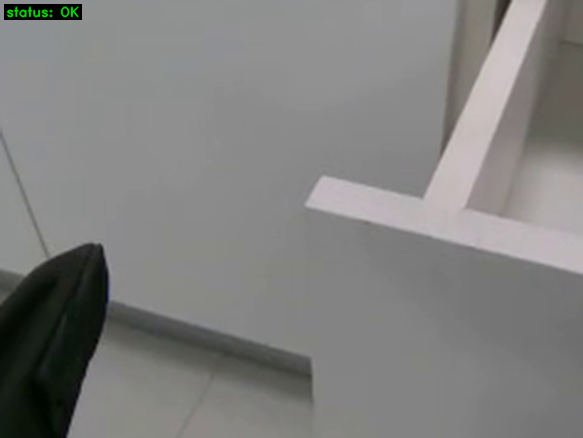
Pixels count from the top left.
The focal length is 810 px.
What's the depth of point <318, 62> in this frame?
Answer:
54.8cm.
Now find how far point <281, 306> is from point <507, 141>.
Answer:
32.6cm.
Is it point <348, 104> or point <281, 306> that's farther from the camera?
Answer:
Point <281, 306>.
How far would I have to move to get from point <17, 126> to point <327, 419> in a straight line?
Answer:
44.4cm.
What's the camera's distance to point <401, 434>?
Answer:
35.4cm.
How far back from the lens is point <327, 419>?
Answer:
36.7cm.
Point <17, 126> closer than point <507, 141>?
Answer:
No.
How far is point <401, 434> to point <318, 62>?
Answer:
28.0cm.
